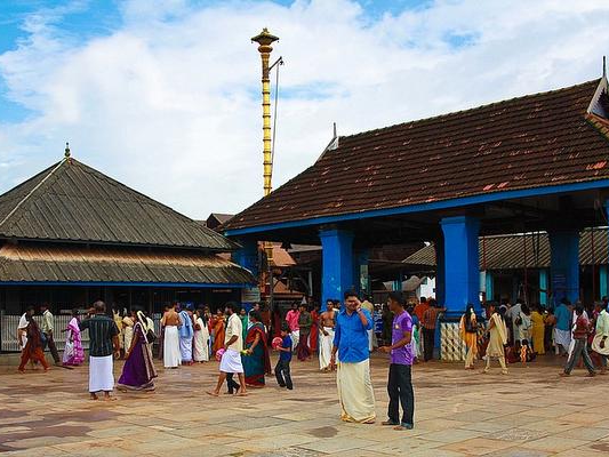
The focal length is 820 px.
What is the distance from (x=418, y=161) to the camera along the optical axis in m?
22.5

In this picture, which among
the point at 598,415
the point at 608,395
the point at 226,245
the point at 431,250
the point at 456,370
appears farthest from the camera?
the point at 431,250

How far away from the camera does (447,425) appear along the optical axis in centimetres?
1019

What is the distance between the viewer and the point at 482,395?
43.0 feet

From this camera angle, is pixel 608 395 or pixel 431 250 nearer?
pixel 608 395

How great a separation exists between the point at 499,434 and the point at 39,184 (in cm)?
1990

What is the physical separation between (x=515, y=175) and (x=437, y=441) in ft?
36.0

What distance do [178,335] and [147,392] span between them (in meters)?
6.72

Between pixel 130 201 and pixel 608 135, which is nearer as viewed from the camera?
pixel 608 135

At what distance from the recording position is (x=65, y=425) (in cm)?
1059

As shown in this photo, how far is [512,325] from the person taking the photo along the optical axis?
68.7 feet

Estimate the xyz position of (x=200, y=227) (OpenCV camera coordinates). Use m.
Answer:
(-3.46, -0.02, 27.17)

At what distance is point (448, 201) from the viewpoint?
19.8m

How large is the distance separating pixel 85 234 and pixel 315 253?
60.9ft

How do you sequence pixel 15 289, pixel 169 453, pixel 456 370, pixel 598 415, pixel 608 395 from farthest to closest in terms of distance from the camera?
pixel 15 289 → pixel 456 370 → pixel 608 395 → pixel 598 415 → pixel 169 453

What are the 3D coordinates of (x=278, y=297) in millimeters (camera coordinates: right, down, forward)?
(-1103, 2901, 34245)

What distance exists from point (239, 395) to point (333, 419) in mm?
3160

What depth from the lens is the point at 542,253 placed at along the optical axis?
3352 cm

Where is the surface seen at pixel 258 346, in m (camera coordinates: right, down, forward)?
(-0.81, 2.09, 14.39)

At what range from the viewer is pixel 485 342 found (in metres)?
19.8

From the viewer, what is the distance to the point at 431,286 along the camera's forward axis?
155ft

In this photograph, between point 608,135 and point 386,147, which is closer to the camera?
point 608,135

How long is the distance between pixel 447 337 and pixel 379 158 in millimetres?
6368
